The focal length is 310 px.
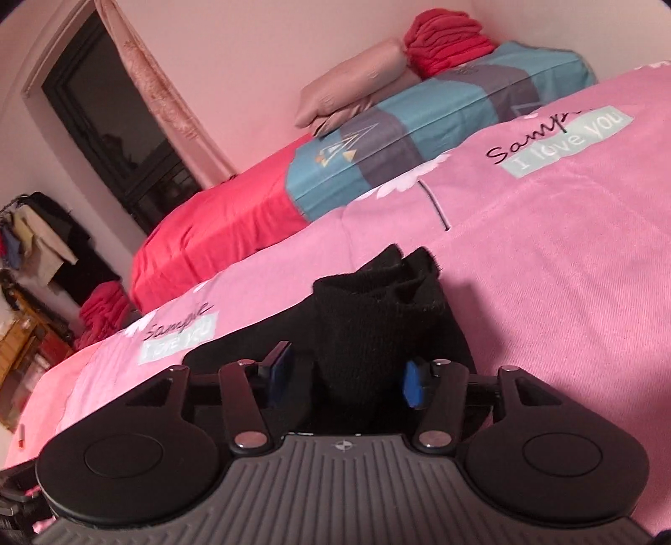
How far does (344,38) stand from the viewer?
1077 millimetres

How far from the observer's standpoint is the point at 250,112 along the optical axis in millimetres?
1289

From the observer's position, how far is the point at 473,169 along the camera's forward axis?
1.026 ft

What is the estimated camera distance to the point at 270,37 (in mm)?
1068

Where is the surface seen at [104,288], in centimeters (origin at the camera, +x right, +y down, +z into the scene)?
(-163.2, 11.9, 169.3)

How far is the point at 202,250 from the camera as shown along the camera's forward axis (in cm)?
92.1

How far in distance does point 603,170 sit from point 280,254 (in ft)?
1.290

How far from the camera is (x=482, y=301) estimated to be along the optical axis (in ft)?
0.661

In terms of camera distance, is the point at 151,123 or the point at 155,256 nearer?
the point at 155,256

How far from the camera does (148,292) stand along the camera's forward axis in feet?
3.308

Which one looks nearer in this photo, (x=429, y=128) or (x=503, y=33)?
(x=429, y=128)

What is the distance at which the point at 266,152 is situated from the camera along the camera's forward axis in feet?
4.633

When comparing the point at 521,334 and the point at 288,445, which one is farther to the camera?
the point at 521,334

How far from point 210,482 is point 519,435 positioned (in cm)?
6.1

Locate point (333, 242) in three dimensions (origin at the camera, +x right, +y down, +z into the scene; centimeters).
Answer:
(-1.1, -3.4, 36.3)

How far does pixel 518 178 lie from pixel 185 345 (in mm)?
458

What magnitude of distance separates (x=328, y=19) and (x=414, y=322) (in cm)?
141.8

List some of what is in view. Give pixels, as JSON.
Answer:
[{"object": "dark window", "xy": [113, 138]}, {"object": "pants", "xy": [378, 310]}]
